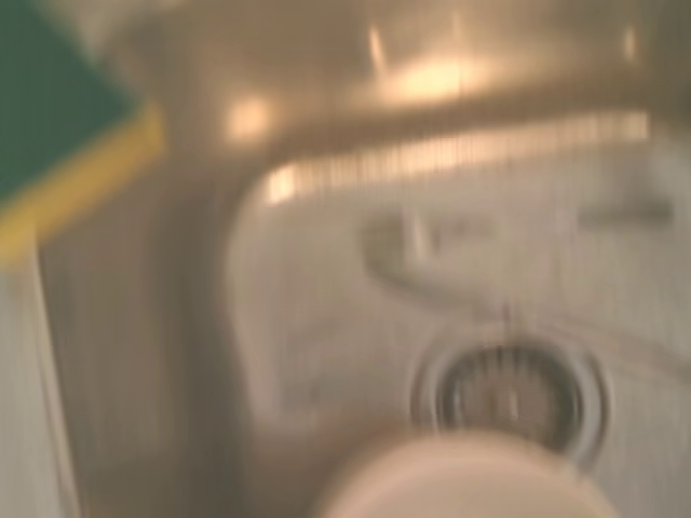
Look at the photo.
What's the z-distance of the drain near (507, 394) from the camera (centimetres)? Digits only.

38.7

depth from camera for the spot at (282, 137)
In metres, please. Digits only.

0.385

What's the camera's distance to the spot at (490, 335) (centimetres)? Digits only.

38.8

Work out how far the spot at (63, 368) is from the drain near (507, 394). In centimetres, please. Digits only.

25.8

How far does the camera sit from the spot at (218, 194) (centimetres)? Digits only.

38.2

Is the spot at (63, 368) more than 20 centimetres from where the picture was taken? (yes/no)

yes

